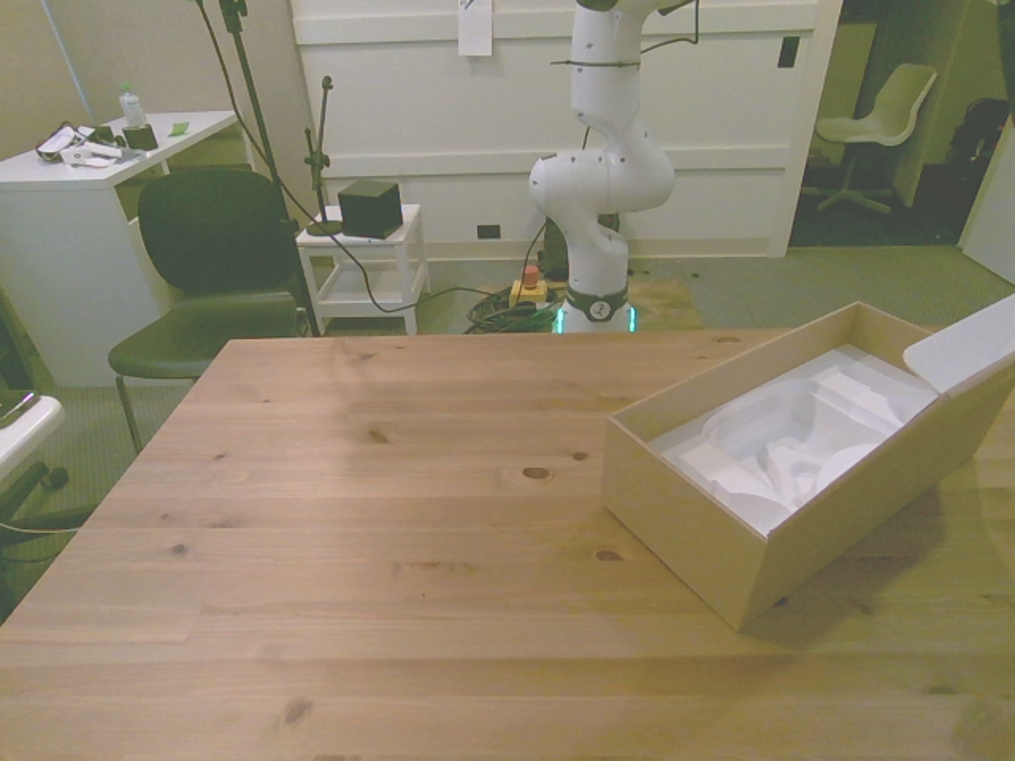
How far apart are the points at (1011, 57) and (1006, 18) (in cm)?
2.7
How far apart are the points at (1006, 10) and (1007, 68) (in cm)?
3.9
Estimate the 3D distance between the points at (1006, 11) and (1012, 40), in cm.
2.0
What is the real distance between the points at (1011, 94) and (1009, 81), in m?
0.009
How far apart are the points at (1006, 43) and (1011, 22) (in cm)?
1.3
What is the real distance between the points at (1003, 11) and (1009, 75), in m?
0.043
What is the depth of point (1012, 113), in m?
0.439
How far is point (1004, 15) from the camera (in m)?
0.434
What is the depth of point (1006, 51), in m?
0.437
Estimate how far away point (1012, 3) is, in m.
0.428
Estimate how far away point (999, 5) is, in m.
0.435
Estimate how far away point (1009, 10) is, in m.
0.430
